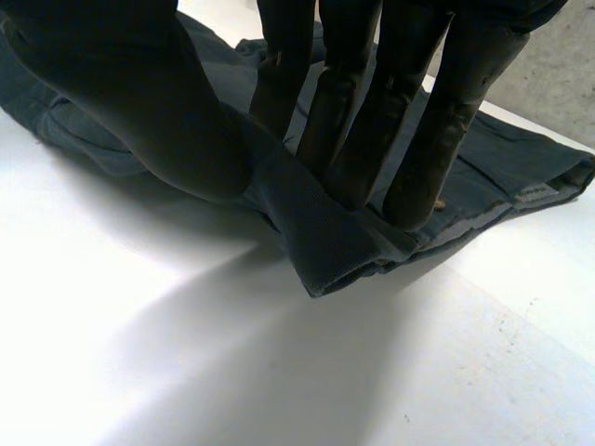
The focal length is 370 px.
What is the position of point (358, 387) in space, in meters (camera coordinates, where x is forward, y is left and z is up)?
(0.134, -0.024, -0.062)

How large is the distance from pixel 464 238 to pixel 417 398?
0.432 ft

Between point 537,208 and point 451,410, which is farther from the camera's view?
point 537,208

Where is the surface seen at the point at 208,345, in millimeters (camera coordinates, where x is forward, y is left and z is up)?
(135, 32, -46)

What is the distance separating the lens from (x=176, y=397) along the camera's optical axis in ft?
0.391

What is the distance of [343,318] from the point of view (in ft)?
0.521

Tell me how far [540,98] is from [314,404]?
67.0 centimetres

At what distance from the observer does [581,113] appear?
1.862 ft

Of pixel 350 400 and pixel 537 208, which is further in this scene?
pixel 537 208

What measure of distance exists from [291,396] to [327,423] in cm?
1.5

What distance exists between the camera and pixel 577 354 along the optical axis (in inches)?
6.95

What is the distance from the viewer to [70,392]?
4.48 inches

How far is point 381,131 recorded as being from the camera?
0.125 meters

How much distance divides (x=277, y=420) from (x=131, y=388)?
4.9 centimetres

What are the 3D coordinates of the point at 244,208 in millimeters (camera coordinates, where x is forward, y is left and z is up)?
(195, 27, 6)

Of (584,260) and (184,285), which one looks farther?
(584,260)

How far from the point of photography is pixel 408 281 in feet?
0.622

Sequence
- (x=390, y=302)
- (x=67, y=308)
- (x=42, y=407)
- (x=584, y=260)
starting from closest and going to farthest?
1. (x=42, y=407)
2. (x=67, y=308)
3. (x=390, y=302)
4. (x=584, y=260)

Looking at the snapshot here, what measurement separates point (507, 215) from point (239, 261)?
0.706 ft

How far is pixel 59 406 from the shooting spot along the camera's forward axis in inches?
4.36

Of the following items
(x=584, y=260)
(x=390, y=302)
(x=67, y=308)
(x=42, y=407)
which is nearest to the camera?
(x=42, y=407)

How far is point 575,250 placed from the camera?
25.9 cm
